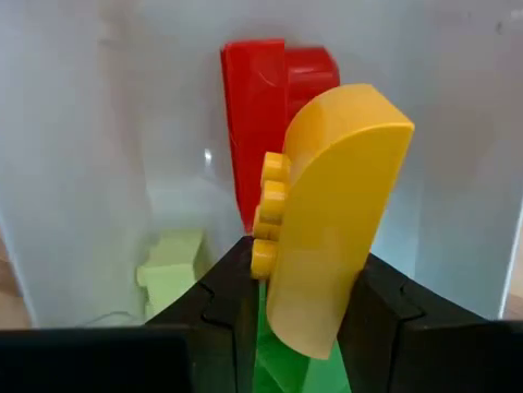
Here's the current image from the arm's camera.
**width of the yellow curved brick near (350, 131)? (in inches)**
1 inch

